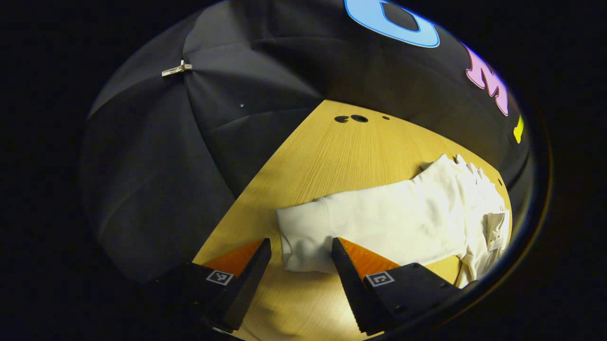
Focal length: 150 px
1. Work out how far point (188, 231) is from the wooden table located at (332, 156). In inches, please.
They're about 24.5 inches apart.
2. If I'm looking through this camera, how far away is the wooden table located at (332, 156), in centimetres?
28.0 centimetres or so.
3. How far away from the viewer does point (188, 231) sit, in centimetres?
That's 44.2 centimetres.
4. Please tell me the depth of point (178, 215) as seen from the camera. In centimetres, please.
Looks like 39.4 centimetres.
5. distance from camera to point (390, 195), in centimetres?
The depth is 21.2 centimetres.
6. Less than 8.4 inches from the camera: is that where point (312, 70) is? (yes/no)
No
